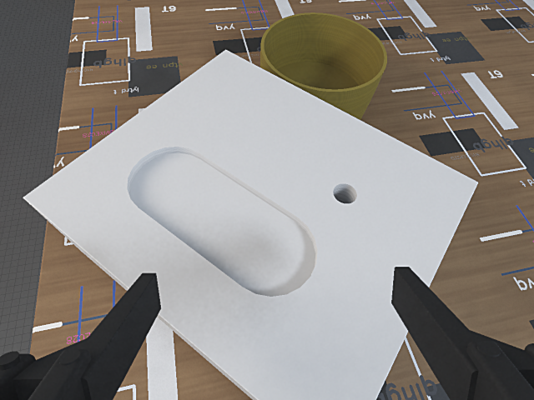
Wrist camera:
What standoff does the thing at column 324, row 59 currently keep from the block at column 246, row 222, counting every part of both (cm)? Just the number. 2
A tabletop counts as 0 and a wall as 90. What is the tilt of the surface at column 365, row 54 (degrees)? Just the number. 88
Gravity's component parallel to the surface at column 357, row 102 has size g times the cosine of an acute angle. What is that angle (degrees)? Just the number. 2
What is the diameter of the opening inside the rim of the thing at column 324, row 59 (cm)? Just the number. 11
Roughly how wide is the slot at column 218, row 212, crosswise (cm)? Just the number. 5
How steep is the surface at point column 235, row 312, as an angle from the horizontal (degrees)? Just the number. 0
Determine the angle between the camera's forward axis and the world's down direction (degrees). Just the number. 31
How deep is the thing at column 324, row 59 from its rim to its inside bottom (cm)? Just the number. 5
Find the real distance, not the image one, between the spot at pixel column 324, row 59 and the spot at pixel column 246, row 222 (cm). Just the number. 25
